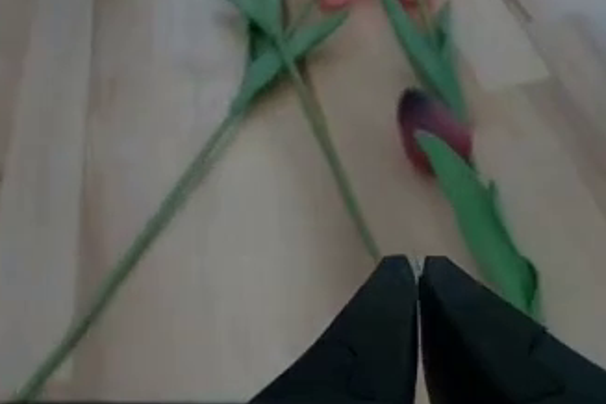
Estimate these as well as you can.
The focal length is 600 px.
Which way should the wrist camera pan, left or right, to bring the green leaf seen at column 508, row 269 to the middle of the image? right
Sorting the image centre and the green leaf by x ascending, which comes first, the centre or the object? the centre
